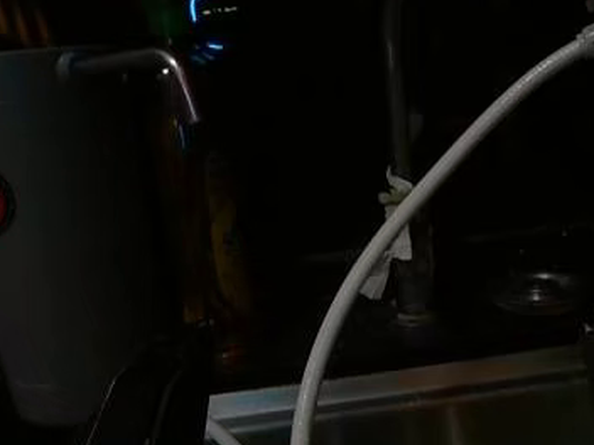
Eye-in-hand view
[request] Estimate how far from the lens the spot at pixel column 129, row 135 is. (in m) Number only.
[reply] 0.46
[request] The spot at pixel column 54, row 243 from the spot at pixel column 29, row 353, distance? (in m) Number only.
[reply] 0.08
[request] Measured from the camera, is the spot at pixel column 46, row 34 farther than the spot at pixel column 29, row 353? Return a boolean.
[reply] True
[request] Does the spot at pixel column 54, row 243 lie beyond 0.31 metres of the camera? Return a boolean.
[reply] True
